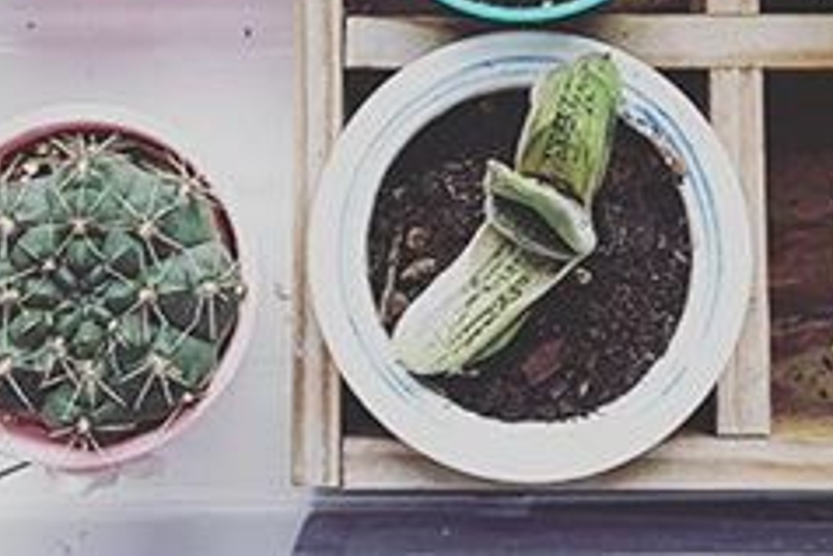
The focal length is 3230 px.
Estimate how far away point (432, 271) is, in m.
0.724
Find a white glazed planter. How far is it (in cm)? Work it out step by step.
Pixel: (362, 302)
Edges: (334, 152), (719, 379)
Span in the image = √((719 - 334)² + (379 - 152)²) = 447 px
Actual span ≈ 9.8 cm
Distance = focal length · actual span / span in the image = 3230 · 9.8 / 447 = 70.8 cm
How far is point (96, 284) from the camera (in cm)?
68.3
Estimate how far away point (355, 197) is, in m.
0.716
